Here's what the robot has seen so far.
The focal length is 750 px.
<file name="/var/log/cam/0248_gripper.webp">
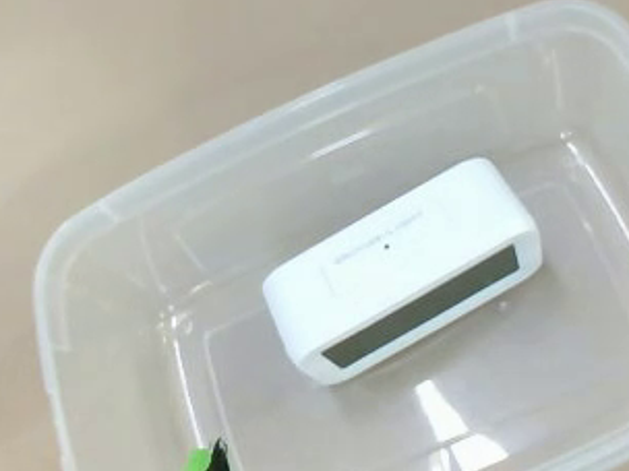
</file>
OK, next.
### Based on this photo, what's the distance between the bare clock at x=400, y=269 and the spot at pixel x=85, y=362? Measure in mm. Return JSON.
{"value_mm": 173}

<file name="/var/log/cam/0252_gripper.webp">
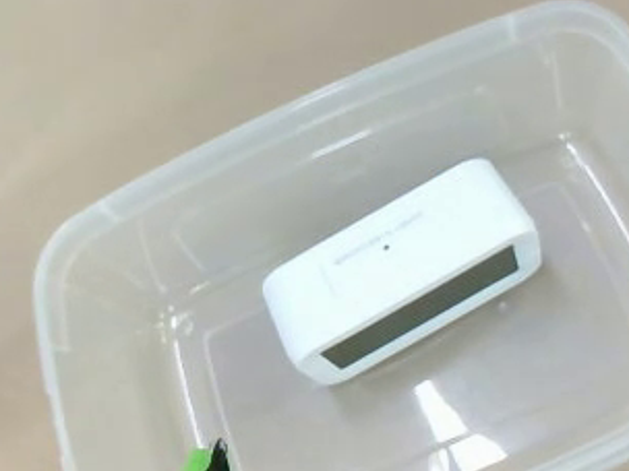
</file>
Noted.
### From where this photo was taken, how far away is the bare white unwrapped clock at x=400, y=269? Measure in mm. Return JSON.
{"value_mm": 349}

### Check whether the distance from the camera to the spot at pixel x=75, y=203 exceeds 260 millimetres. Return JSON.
{"value": true}

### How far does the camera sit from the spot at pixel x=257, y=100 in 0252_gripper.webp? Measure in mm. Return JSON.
{"value_mm": 503}

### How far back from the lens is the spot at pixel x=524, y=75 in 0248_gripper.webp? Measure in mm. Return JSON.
{"value_mm": 371}

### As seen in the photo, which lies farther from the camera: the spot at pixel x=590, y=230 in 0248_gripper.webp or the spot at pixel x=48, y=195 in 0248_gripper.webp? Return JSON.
{"value": "spot at pixel x=48, y=195 in 0248_gripper.webp"}

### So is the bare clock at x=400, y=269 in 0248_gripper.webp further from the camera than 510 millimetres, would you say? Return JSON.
{"value": false}

